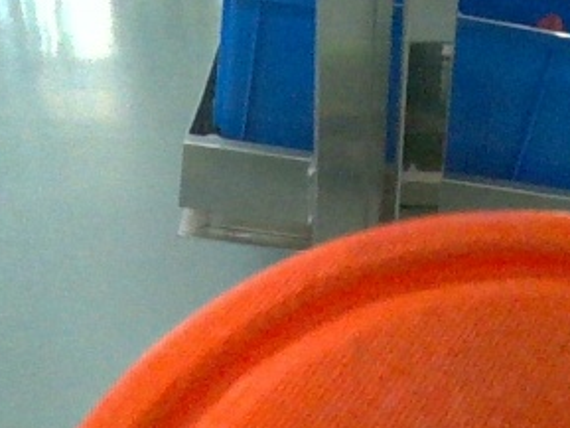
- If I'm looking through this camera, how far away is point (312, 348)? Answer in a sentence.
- The camera is 0.086 meters from point (312, 348).
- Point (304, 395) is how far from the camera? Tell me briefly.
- Around 0.083 meters.
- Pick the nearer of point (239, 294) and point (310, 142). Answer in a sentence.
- Point (239, 294) is in front.
